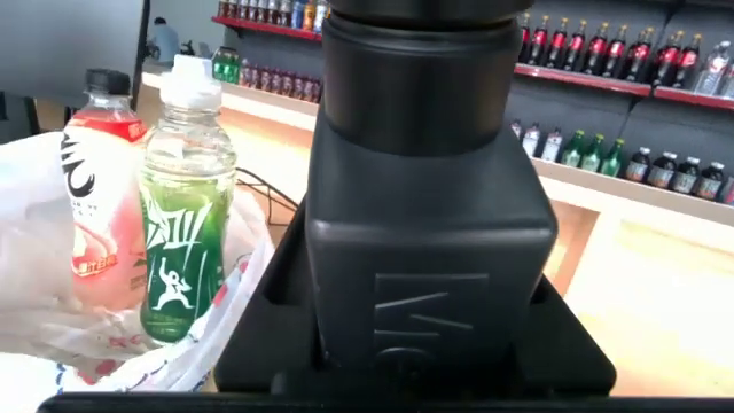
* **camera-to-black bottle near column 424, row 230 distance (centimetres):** 5.2
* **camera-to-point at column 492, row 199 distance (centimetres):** 5.5
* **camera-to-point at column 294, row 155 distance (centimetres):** 62.8
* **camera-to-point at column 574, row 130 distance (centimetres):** 186.1
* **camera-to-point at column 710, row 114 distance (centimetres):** 165.5
